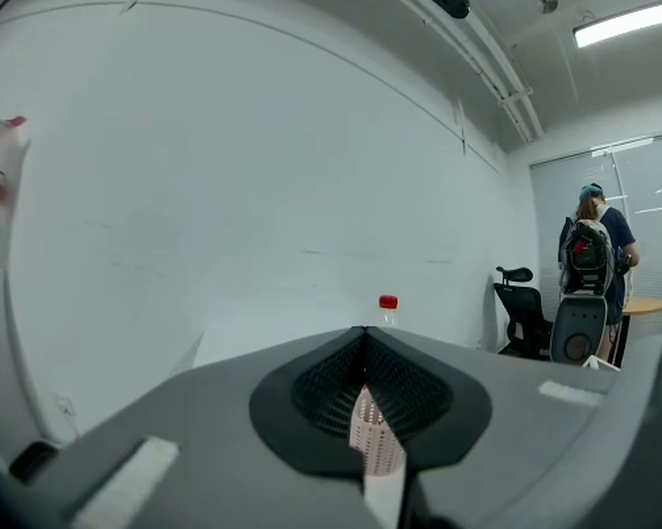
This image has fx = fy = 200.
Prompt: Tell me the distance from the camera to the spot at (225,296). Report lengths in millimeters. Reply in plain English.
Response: Close to 628 mm.

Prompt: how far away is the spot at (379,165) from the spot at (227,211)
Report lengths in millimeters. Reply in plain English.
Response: I'd say 696 mm.

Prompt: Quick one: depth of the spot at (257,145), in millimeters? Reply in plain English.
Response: 627 mm or so.

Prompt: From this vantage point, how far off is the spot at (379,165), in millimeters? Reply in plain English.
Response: Roughly 856 mm.

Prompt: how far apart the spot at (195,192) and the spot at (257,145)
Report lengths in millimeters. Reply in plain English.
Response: Best guess: 269 mm.

